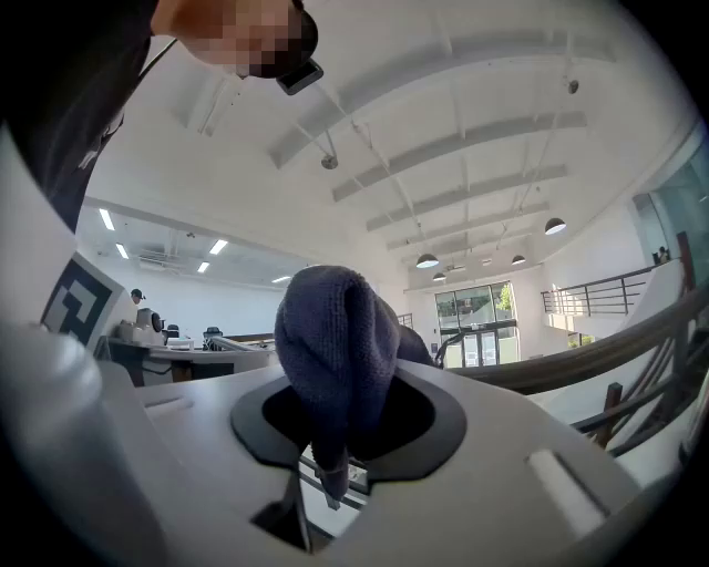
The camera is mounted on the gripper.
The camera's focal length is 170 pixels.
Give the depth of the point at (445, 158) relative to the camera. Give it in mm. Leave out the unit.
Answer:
2361
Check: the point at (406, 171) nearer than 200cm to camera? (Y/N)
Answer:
N
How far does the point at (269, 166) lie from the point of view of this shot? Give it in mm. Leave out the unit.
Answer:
2058
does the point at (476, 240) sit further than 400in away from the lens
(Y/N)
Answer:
N
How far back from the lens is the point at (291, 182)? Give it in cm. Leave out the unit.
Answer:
241.5
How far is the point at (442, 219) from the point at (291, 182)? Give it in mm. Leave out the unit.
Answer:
3779
